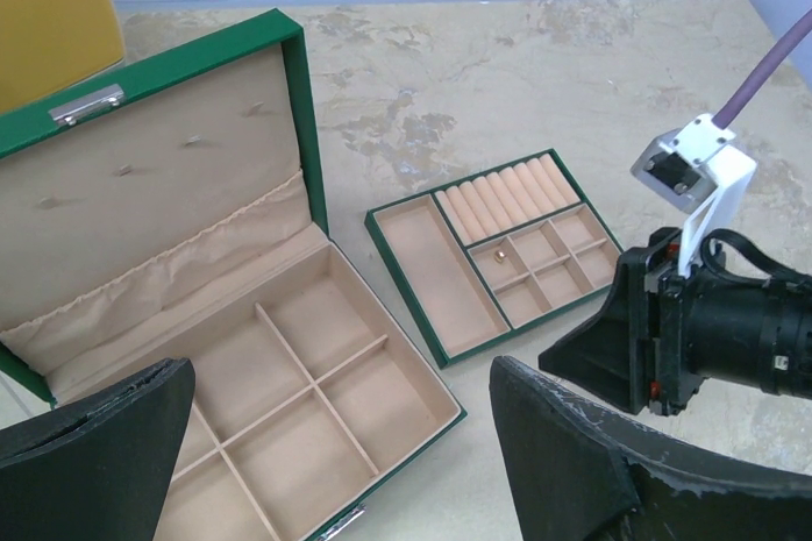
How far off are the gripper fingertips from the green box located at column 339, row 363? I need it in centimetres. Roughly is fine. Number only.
27
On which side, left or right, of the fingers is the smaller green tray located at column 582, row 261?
right
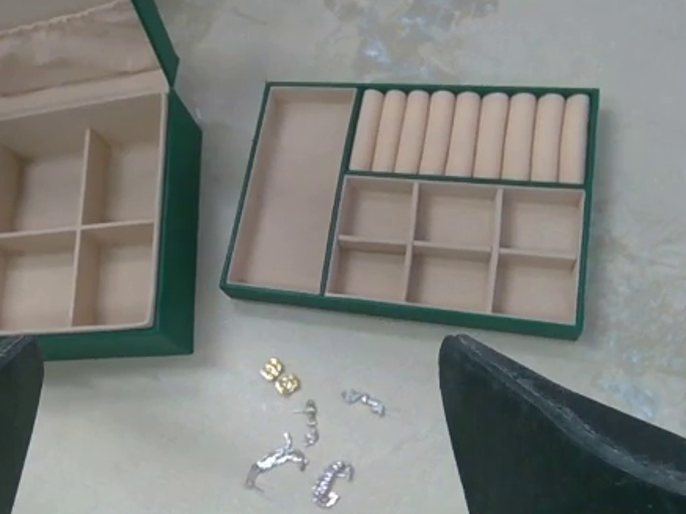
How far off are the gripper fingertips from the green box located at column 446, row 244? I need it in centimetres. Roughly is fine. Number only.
31
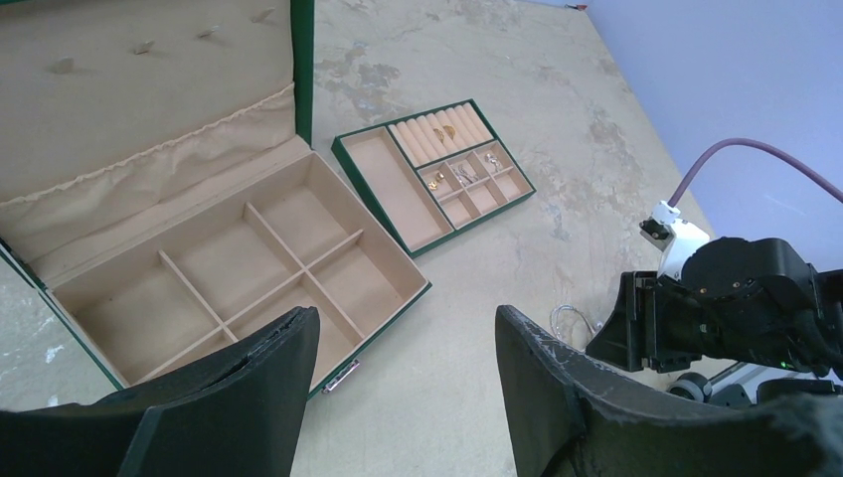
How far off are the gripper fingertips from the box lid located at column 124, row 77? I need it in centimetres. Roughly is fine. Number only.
23
